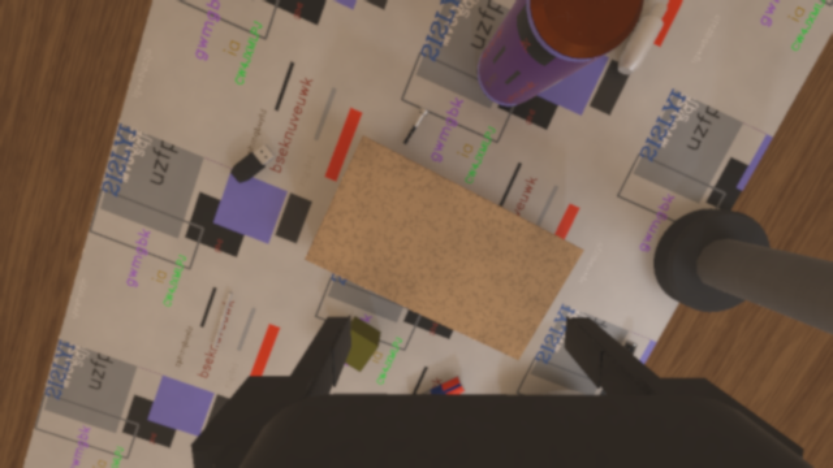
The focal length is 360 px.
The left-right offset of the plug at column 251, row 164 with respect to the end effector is 6.0 inches left.
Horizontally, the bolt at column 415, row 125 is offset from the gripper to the left.
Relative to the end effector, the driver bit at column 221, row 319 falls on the left.
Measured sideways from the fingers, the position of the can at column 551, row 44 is 1.7 inches right.
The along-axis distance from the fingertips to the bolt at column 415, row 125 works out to 5.9 inches.
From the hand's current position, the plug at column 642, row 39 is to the right.
